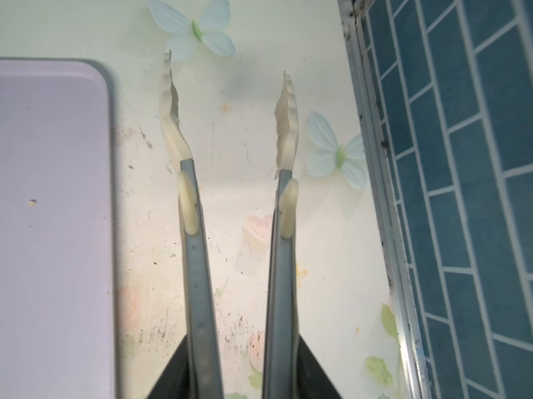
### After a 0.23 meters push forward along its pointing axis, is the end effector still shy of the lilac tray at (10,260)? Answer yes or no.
no

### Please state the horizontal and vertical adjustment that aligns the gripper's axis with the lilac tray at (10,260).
left by 22.9 centimeters, then down by 5.6 centimeters

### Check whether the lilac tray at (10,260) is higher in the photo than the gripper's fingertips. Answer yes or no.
yes

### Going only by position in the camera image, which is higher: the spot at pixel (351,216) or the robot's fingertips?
the spot at pixel (351,216)

